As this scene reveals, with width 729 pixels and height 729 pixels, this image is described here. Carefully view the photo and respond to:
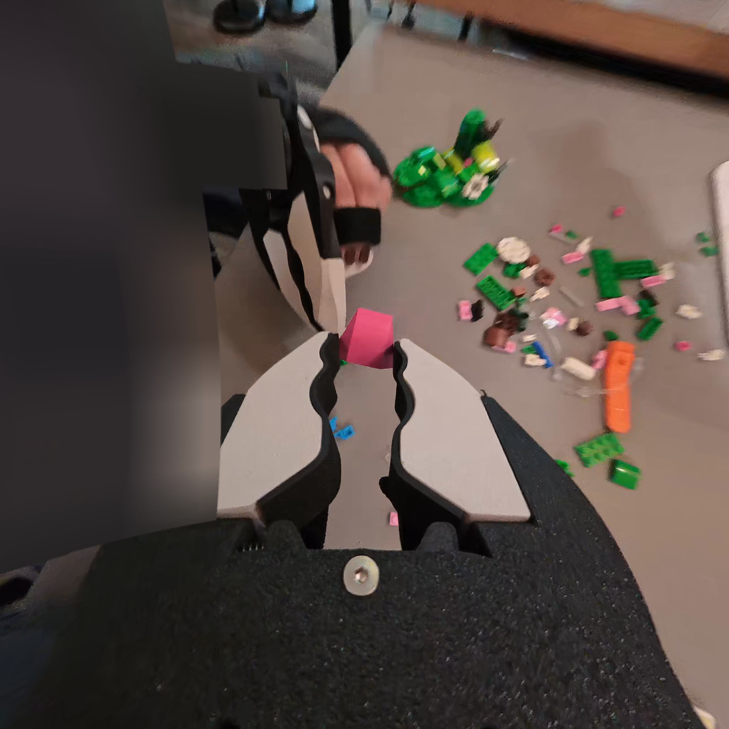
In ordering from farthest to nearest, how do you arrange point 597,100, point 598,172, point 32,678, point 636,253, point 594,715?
1. point 597,100
2. point 598,172
3. point 636,253
4. point 32,678
5. point 594,715

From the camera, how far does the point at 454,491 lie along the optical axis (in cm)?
6.6

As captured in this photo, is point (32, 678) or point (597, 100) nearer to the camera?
point (32, 678)

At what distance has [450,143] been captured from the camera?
1.046 feet

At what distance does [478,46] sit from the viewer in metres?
0.357

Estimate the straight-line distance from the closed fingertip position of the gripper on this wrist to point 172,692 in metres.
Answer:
0.119

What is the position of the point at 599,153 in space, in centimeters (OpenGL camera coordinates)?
(24.1, 21.6, -31.3)

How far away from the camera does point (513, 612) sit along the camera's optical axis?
45 millimetres

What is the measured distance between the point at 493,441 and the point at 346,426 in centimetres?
17.2

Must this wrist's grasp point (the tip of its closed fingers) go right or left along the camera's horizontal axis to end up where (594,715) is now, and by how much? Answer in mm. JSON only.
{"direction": "right", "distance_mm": 28}

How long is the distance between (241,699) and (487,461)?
0.060m

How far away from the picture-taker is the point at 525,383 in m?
0.249

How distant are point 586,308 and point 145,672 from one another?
0.329m

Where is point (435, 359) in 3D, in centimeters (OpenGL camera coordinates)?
(2.6, 0.2, -11.0)

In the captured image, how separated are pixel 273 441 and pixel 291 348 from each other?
0.189 metres

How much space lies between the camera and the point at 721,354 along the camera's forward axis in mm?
248

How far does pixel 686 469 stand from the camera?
230 millimetres

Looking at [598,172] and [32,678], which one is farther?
[598,172]

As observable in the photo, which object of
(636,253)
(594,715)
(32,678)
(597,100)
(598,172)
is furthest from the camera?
(597,100)

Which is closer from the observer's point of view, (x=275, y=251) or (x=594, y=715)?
(x=594, y=715)

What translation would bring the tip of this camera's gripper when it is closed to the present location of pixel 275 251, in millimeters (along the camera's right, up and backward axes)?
(-64, 70, -75)

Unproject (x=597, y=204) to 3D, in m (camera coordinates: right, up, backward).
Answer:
(0.226, 0.155, -0.296)

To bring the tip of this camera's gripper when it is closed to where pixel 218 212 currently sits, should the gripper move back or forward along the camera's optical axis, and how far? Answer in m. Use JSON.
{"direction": "forward", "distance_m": 0.185}

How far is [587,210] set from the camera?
0.295 metres

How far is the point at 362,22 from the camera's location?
131.4 centimetres

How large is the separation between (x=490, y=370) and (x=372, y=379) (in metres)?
0.098

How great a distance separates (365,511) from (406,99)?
16.42 inches
